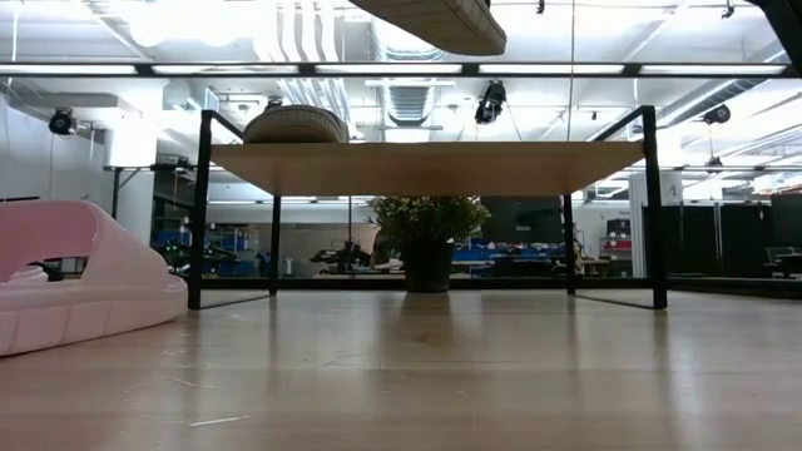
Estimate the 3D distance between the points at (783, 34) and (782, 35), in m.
0.002
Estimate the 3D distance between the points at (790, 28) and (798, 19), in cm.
1.5
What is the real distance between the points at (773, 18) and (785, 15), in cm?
1.6
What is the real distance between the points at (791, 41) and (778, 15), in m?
0.030
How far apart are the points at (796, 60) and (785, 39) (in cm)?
2.5
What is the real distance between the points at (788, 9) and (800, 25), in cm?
2.0
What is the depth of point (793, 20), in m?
0.403
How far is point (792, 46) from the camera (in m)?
0.416
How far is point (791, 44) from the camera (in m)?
0.416
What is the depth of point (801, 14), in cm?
39.4
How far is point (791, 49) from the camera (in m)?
0.419
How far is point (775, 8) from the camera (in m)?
0.419
